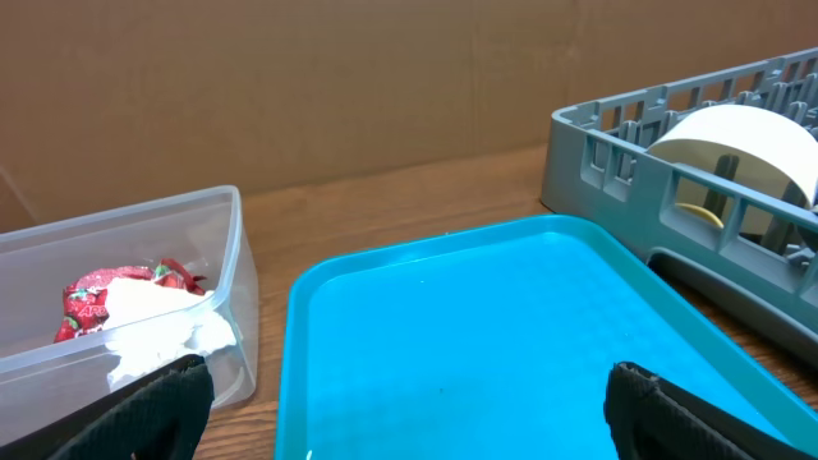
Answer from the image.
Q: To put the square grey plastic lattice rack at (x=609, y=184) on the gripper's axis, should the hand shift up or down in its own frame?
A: down
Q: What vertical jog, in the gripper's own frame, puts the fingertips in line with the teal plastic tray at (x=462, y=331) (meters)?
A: down 0.144
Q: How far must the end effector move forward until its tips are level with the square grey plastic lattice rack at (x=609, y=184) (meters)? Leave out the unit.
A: 0.294
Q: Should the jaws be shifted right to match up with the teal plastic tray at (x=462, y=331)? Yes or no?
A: yes
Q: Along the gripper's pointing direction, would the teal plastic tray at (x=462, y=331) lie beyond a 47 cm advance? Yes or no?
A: no
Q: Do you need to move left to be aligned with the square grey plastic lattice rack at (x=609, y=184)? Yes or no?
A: no
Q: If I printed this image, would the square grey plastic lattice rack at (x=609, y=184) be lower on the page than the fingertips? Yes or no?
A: no
